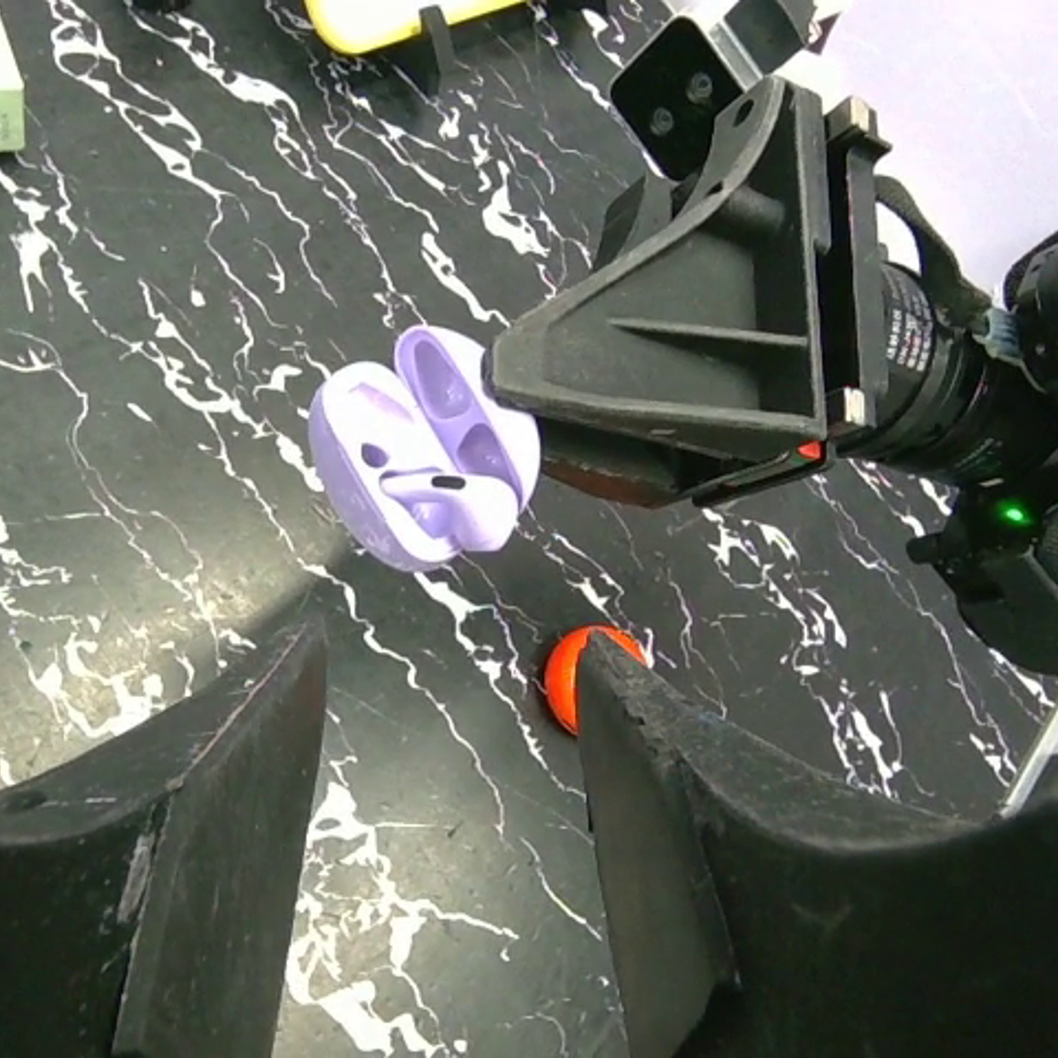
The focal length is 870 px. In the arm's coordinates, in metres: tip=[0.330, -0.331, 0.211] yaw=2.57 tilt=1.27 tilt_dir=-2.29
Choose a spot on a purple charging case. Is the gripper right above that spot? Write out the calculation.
Purple charging case: pixel (417, 417)
Going straight down, the gripper lands at: (224, 760)
Offset right in the picture ~ 0.005 m
Offset up in the picture ~ 0.059 m
Picture right, in the arm's axes = (cos(yaw), sin(yaw)) = (cos(2.57), sin(2.57)) = (-0.841, 0.541)
Picture up, in the arm's axes = (-sin(yaw), cos(yaw)) = (-0.541, -0.841)
Move = offset right * picture right + offset up * picture up = 0.005 * (-0.841, 0.541) + 0.059 * (-0.541, -0.841) = (-0.036, -0.047) m
New position = tip + move = (0.330, -0.331) + (-0.036, -0.047) = (0.294, -0.378) m
Length of the move = sqrt((-0.036)**2 + (-0.047)**2) = 0.059 m
Lined up (within 0.02 m)? 0.059 >= 0.02, so no
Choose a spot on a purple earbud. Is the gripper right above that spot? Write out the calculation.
Purple earbud: pixel (470, 508)
Going straight down, the gripper lands at: (224, 760)
Offset right in the picture ~ 0.013 m
Offset up in the picture ~ 0.035 m
Picture right, in the arm's axes = (cos(yaw), sin(yaw)) = (cos(2.57), sin(2.57)) = (-0.841, 0.541)
Picture up, in the arm's axes = (-sin(yaw), cos(yaw)) = (-0.541, -0.841)
Move = offset right * picture right + offset up * picture up = 0.013 * (-0.841, 0.541) + 0.035 * (-0.541, -0.841) = (-0.030, -0.022) m
New position = tip + move = (0.330, -0.331) + (-0.030, -0.022) = (0.300, -0.353) m
Length of the move = sqrt((-0.030)**2 + (-0.022)**2) = 0.037 m
Lined up (within 0.02 m)? 0.037 >= 0.02, so no
